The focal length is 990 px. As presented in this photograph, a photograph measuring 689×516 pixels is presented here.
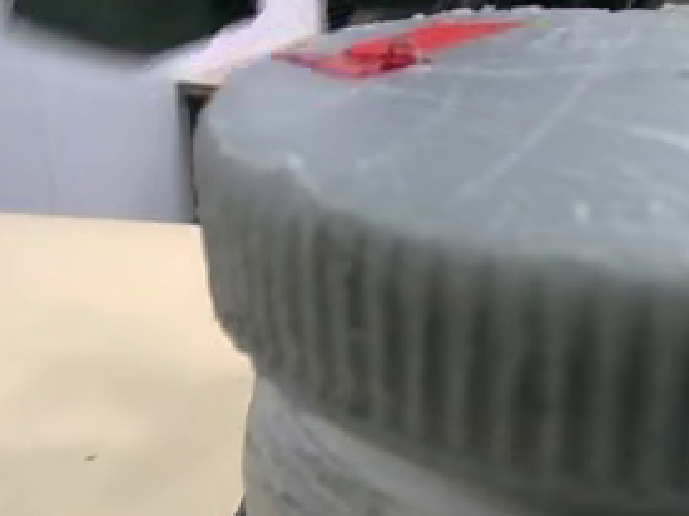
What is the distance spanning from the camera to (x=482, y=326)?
2.05 inches

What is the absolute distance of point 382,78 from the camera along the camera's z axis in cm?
6.8

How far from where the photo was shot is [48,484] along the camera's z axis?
0.384 m

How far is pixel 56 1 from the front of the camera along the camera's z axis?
18.2 cm

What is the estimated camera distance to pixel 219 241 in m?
0.064

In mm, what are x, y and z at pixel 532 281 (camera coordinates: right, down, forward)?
(10, 1, 51)

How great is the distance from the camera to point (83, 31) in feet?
0.603

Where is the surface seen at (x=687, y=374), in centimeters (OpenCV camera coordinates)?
(1.8, 0.6, 4.9)

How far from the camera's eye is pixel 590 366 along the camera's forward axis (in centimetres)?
5.1

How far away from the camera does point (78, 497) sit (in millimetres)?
374

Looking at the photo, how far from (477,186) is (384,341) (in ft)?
0.034

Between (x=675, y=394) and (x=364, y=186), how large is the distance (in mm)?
21

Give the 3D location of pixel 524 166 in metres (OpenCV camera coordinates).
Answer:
(0.011, -0.005, 0.059)

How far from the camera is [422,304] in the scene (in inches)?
2.11
